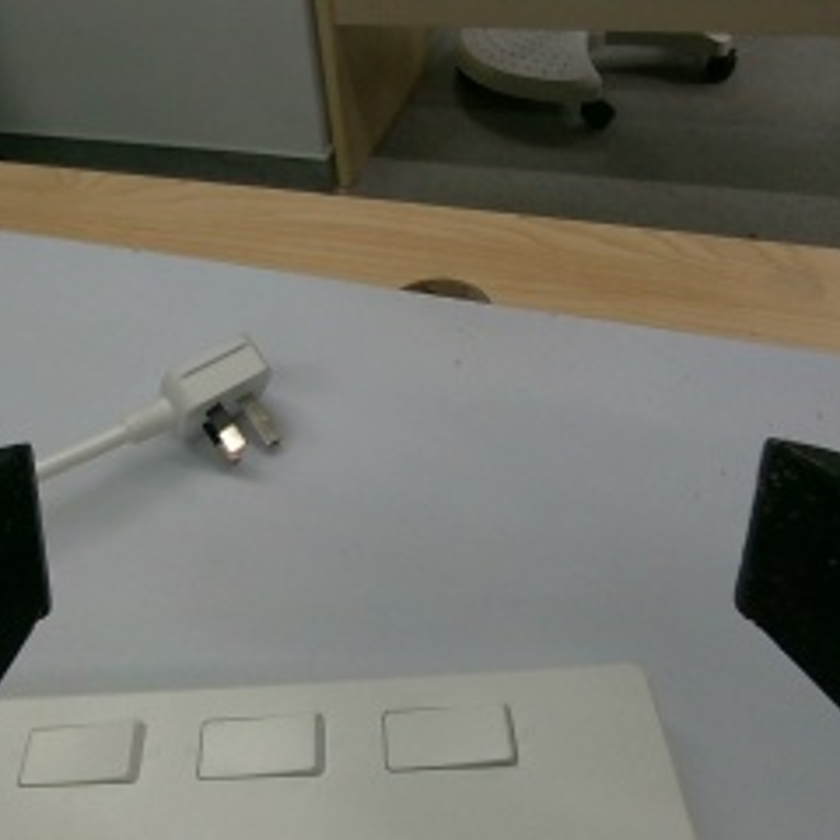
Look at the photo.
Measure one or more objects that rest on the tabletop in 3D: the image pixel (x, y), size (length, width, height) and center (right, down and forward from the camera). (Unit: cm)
- white power plug: [208, 393], [8.3, 2.5, 3.5], [-8.9, 0.7, 25.4] cm

